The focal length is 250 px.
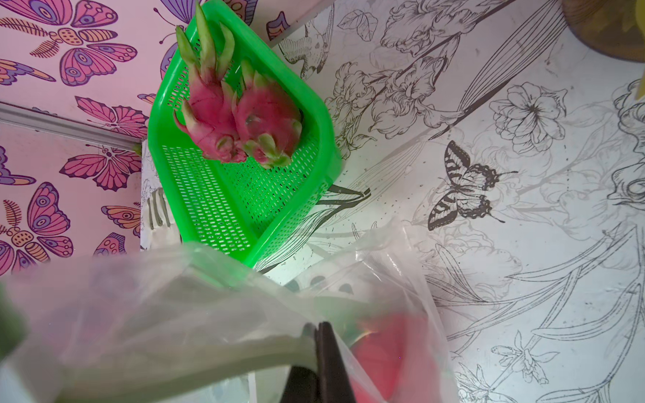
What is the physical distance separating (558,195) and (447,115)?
4.71 inches

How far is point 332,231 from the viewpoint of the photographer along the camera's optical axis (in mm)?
336

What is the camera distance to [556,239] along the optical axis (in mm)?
218

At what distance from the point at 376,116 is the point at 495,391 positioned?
29.1cm

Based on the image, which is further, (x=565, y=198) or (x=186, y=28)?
(x=186, y=28)

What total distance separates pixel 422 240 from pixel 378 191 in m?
0.07

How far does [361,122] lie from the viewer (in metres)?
0.33

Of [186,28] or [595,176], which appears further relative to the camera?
[186,28]

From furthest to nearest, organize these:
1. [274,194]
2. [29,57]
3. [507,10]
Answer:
[29,57], [274,194], [507,10]

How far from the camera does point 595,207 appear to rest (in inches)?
8.16

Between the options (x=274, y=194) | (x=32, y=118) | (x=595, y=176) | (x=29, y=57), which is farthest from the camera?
(x=32, y=118)

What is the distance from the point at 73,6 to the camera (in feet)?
1.18

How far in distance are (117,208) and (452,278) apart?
840 mm

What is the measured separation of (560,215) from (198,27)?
0.48 meters

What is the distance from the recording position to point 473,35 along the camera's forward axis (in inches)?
10.40

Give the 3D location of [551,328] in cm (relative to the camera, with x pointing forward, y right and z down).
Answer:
(21.6, 19.4, 10.1)

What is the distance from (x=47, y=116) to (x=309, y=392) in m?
0.87

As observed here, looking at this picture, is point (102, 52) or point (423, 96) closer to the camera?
point (423, 96)

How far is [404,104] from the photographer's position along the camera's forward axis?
0.30 meters

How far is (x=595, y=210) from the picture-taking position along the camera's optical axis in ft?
0.68

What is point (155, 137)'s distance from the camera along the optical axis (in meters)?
0.45

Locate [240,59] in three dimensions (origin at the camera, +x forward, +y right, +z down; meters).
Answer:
(0.411, -0.139, -0.225)

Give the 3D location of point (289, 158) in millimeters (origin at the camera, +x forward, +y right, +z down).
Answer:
(326, -44, -54)
